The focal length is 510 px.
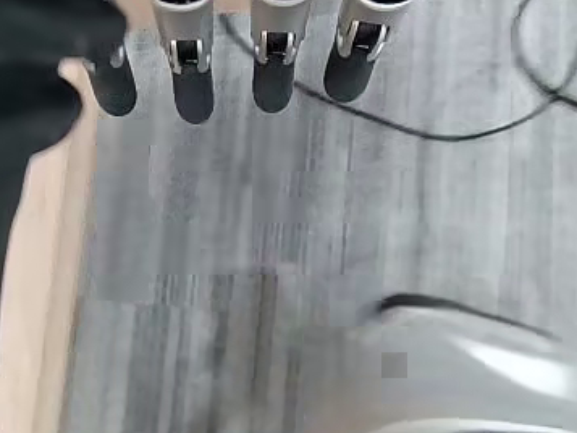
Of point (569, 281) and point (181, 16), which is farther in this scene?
point (569, 281)

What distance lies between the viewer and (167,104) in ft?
2.220

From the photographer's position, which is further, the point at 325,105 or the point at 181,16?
the point at 325,105

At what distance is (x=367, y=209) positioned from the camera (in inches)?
25.71

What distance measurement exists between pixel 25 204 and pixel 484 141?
0.562 metres

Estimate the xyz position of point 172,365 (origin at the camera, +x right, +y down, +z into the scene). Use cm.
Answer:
(-14.3, 18.7, 61.9)

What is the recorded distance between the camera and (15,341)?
563 millimetres

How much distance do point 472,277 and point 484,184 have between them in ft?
0.357

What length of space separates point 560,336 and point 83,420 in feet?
1.835

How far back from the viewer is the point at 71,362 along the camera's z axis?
617mm

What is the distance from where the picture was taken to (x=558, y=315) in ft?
2.089

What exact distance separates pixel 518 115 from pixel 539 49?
3.40 inches

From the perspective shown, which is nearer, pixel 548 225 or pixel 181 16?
pixel 181 16

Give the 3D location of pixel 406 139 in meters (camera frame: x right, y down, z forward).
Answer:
(0.138, -0.094, 0.668)

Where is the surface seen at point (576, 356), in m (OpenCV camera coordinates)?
(0.302, 0.151, 0.630)

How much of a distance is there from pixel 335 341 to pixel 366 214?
157 mm

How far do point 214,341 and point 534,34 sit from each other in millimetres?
534

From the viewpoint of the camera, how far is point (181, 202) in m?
0.654

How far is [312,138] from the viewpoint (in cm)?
66.8

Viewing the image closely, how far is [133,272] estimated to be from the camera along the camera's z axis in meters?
0.638

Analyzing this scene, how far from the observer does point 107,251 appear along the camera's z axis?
0.642 m
